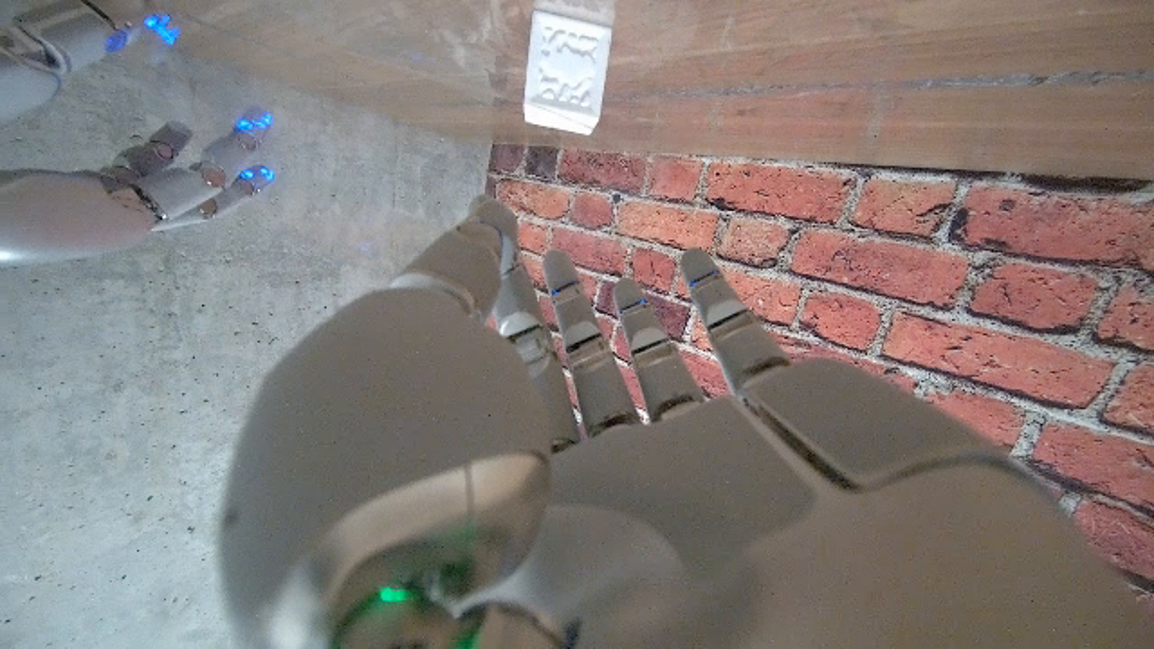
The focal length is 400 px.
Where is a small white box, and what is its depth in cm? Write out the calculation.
Position in the image: (568, 67)
Endpoints: (526, 67), (605, 79)
Size in the image = √((605 − 526)² + (79 − 67)²) = 80 px
Actual size ≈ 5.3 cm
Distance from the camera = focal length × actual size / size in the image = 400 × 5.3 / 80 = 26.5 cm
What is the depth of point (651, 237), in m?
0.68
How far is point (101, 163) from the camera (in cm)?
52.2
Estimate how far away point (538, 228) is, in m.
0.84
